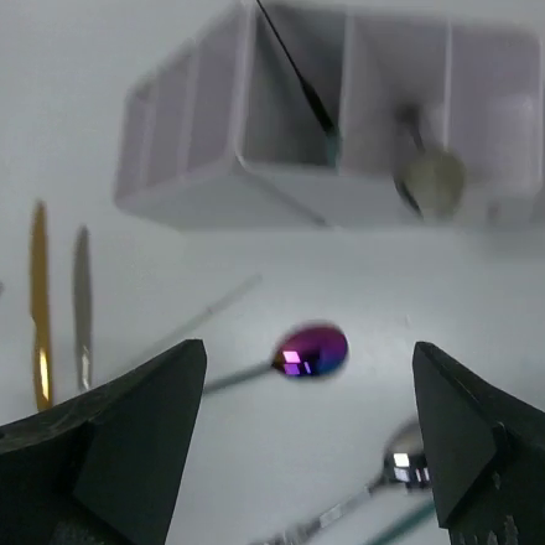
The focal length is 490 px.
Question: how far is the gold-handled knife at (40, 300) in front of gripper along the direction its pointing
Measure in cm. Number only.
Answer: 21.1

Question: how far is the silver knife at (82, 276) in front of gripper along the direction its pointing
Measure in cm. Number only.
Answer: 21.9

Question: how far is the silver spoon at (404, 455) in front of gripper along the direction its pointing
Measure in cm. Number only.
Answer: 4.4

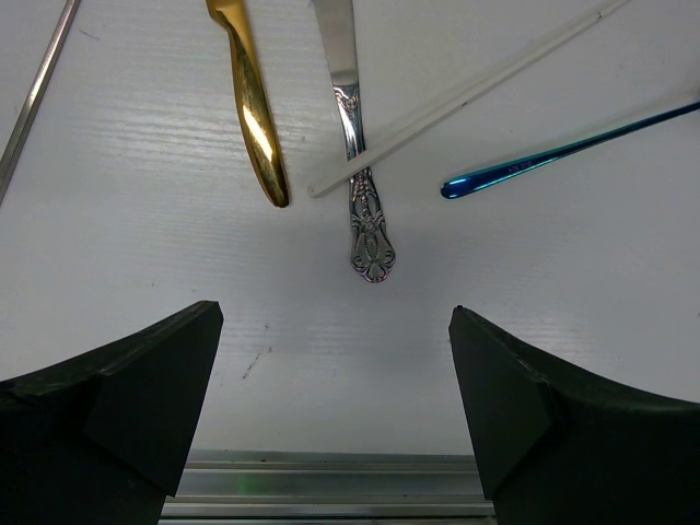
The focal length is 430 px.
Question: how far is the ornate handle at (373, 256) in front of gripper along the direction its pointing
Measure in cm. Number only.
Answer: 8.4

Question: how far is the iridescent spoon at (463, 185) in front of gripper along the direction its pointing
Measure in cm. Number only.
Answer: 11.2

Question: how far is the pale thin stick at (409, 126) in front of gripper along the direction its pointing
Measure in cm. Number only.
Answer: 13.1

